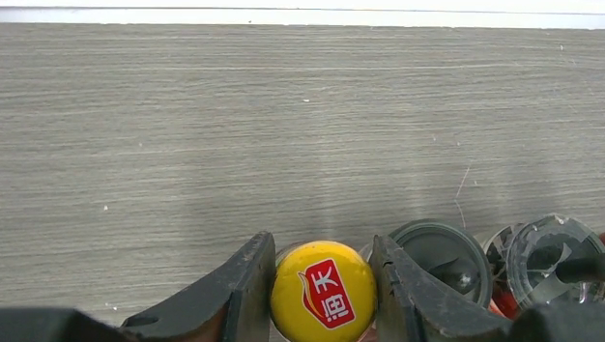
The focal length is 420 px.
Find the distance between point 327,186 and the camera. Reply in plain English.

Estimated at 12.8 inches.

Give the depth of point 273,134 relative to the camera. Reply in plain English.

Point 273,134 sits about 13.2 inches away.

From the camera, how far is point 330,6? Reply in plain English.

Point 330,6 sits about 14.8 inches away.

